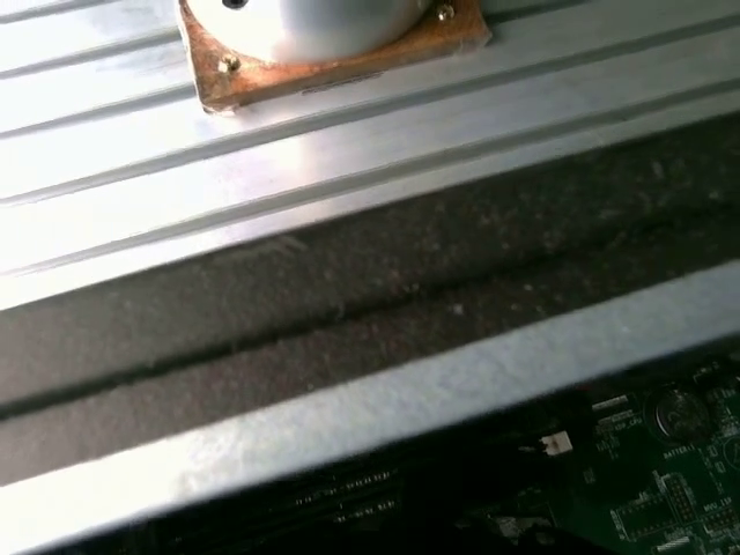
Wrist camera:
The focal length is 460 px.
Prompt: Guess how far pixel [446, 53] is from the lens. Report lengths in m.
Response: ~0.250 metres

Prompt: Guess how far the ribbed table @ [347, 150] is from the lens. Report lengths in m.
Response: ~0.237 metres

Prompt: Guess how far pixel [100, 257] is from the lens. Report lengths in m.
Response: ~0.221 metres

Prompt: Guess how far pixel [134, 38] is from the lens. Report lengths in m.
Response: ~0.258 metres

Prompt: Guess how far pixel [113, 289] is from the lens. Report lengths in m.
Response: ~0.036 metres

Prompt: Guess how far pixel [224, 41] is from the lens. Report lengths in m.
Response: ~0.240 metres

